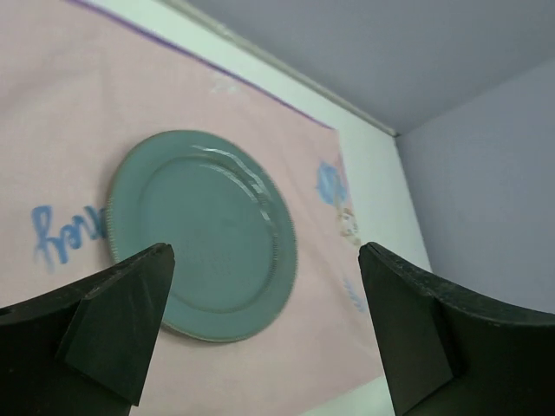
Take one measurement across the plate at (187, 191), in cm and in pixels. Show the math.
Actual span ≈ 21.6 cm
Edge pixels: (137, 146), (271, 322)
Span in the image = √((271 − 137)² + (322 − 146)²) = 221 px
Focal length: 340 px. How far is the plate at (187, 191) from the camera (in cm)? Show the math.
Distance = focal length × actual span ÷ span in the image = 340 × 21.6 ÷ 221 = 33.2 cm
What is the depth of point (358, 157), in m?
0.66
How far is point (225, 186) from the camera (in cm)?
38.3
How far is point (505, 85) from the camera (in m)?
0.72
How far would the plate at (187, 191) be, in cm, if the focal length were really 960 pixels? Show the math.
Distance = focal length × actual span ÷ span in the image = 960 × 21.6 ÷ 221 = 93.8 cm
